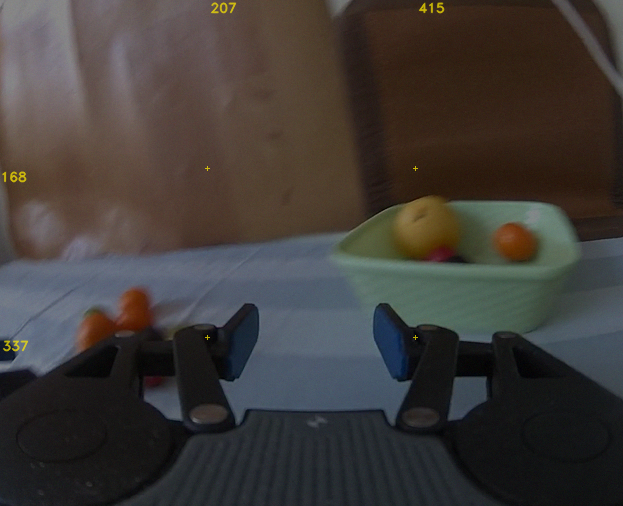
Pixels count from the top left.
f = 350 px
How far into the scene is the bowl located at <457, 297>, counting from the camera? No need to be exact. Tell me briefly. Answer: Around 207 mm.
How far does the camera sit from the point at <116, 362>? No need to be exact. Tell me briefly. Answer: 73 mm, roughly.
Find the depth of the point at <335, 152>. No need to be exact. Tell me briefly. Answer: Somewhere near 433 mm.
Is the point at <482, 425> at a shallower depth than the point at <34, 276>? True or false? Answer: True.
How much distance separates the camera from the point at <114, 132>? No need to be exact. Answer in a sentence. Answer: It's about 482 mm away.
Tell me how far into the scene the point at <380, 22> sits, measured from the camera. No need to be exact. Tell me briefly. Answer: Approximately 334 mm.
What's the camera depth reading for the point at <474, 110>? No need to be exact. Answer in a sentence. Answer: The depth is 363 mm.
